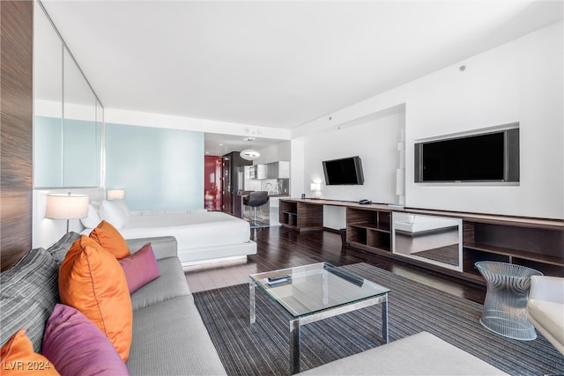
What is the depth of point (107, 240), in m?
1.837
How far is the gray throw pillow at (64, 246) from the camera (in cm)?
147.2
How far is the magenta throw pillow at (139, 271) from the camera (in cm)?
177.5
